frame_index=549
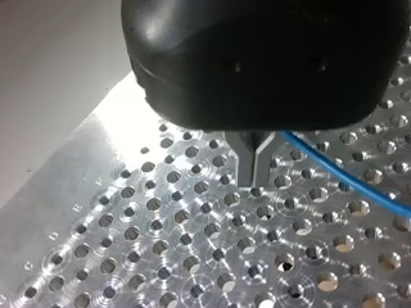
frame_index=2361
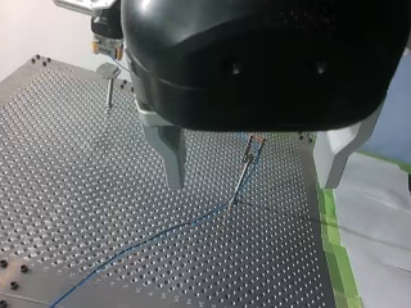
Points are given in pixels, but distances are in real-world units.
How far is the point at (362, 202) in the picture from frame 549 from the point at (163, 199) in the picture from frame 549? 10.6 cm
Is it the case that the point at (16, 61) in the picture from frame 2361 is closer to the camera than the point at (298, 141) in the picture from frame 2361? no
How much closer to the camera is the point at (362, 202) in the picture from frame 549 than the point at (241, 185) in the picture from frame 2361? 68.8 cm
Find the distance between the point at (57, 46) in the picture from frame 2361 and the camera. 157.7 cm
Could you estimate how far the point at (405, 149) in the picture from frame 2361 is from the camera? 125.1 cm
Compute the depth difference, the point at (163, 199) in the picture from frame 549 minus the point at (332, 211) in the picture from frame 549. 3.2 cm
